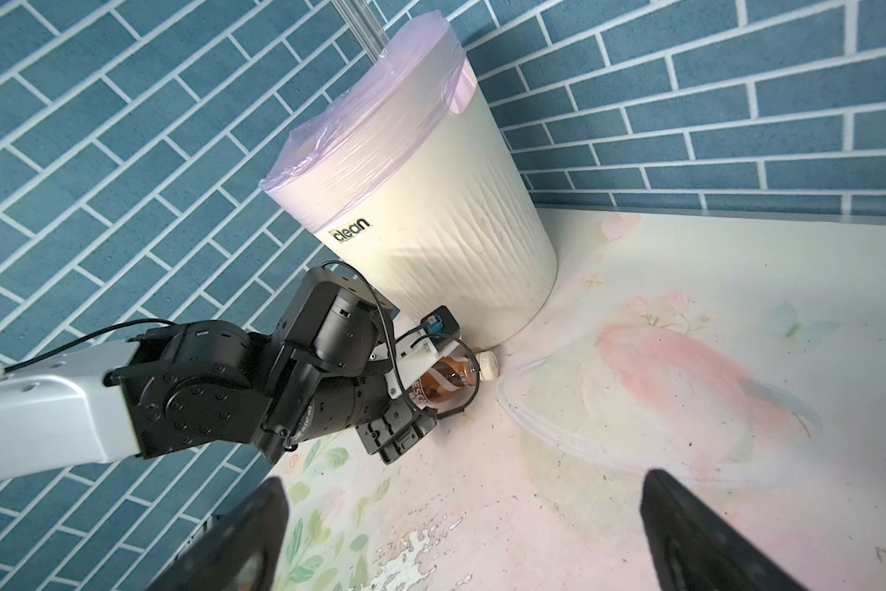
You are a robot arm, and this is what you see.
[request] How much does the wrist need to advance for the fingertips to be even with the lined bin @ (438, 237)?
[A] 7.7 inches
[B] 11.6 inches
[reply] [B]
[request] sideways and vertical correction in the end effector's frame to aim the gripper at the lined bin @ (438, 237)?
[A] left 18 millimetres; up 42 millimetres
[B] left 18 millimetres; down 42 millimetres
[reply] [B]
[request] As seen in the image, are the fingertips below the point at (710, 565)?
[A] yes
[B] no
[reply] [B]
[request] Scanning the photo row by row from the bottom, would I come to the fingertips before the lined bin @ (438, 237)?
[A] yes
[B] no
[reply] [A]
